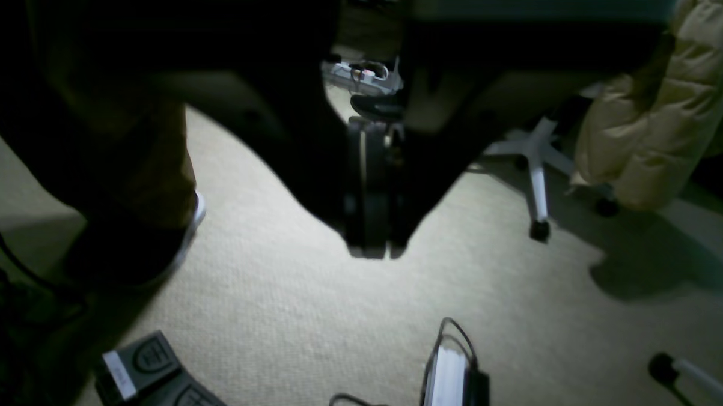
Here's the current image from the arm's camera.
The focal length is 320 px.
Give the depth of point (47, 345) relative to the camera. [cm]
61.0cm
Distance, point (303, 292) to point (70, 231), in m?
0.571m
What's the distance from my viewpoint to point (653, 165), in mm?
764mm
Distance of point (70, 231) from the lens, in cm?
78.7cm
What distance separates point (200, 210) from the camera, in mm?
909mm
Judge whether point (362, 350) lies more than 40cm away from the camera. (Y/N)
Y
